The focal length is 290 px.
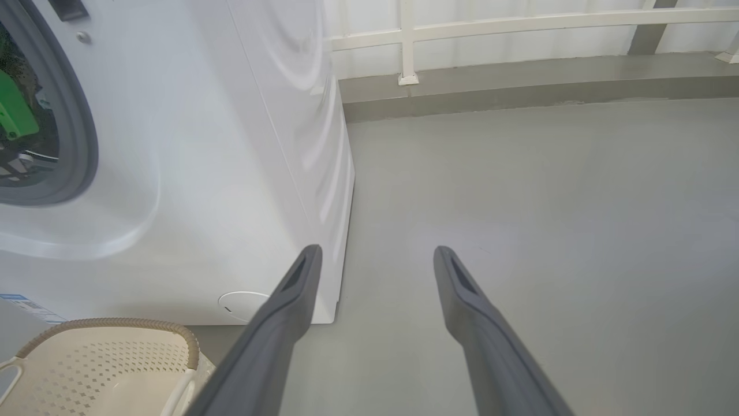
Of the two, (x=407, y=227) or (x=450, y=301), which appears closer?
(x=450, y=301)

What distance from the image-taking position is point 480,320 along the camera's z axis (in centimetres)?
7.7

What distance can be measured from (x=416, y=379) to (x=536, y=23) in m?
1.156

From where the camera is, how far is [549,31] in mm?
1016

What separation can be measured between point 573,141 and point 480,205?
409 millimetres

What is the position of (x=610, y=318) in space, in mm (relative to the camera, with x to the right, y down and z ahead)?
(390, 141, 443)

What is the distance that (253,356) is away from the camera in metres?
0.065

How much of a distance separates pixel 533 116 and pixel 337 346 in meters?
0.942

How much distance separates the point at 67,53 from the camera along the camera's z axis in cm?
20.3

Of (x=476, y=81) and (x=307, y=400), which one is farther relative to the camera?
(x=476, y=81)

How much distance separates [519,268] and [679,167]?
566 millimetres

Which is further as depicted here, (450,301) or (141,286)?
(141,286)

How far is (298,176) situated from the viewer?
13.36 inches

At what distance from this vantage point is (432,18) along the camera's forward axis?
0.975m

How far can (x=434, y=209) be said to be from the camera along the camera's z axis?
0.669 meters

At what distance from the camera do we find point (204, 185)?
265mm

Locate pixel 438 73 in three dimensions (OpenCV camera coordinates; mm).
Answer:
(271, -607, 1083)

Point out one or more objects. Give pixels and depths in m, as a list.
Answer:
- round filter cap (243, 304): 0.427 m
